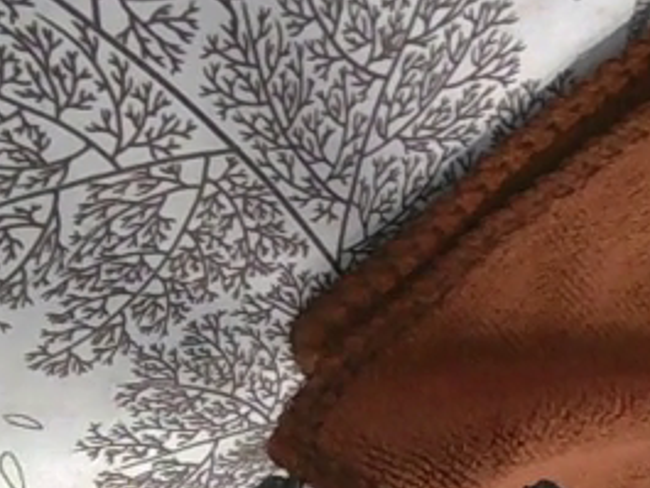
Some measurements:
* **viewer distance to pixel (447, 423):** 152 millimetres.
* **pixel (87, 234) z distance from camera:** 135 millimetres.
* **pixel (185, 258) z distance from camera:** 143 millimetres.
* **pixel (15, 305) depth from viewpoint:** 136 millimetres.
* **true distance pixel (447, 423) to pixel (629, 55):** 59 millimetres.
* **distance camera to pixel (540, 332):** 165 millimetres.
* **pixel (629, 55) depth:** 151 millimetres.
